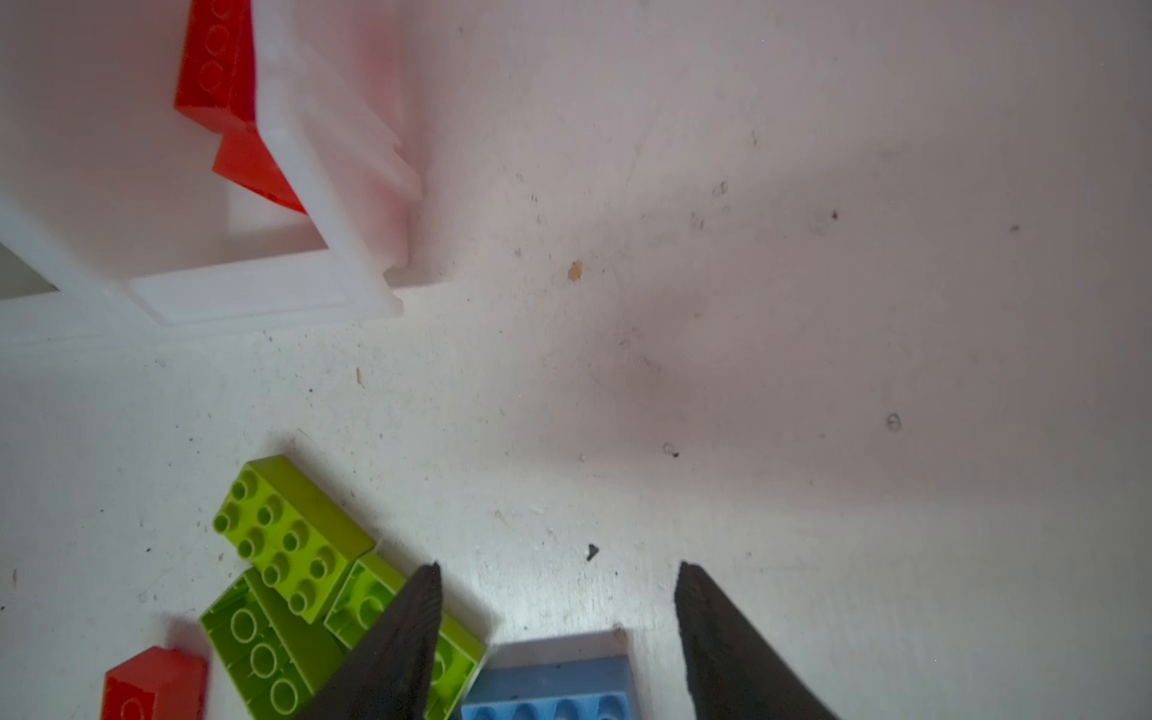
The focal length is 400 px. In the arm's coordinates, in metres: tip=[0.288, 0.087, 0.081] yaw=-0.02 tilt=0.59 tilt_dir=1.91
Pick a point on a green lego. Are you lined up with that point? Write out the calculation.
Green lego: pixel (290, 531)
Spot straight below the gripper: (590, 503)
Error right in the picture: about -0.121 m
Error up in the picture: about -0.010 m
Picture right, in the arm's axes = (cos(yaw), sin(yaw)) = (cos(-0.02), sin(-0.02)) = (1.000, -0.020)
Picture up, in the arm's axes = (-sin(yaw), cos(yaw)) = (0.020, 1.000)
Move = error right * picture right + error up * picture up = -0.121 * (1.000, -0.020) + (-0.010) * (0.020, 1.000) = (-0.121, -0.008) m
Goal = tip + move = (0.288, 0.087) + (-0.121, -0.008) = (0.167, 0.079) m
Distance to move = sqrt((-0.121)^2 + (-0.008)^2) = 0.121 m
Lined up (within 0.02 m)? 0.121 >= 0.02, so no
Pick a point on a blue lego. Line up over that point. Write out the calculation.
Blue lego: pixel (585, 688)
Spot straight below the gripper: (590, 503)
Error right in the picture: about 0.000 m
Error up in the picture: about -0.058 m
Picture right, in the arm's axes = (cos(yaw), sin(yaw)) = (cos(-0.02), sin(-0.02)) = (1.000, -0.020)
Picture up, in the arm's axes = (-sin(yaw), cos(yaw)) = (0.020, 1.000)
Move = error right * picture right + error up * picture up = 0.000 * (1.000, -0.020) + (-0.058) * (0.020, 1.000) = (-0.001, -0.058) m
Goal = tip + move = (0.288, 0.087) + (-0.001, -0.058) = (0.287, 0.029) m
Distance to move = sqrt((-0.001)^2 + (-0.058)^2) = 0.058 m
Lined up already (within 0.02 m)? 0.058 >= 0.02, so no
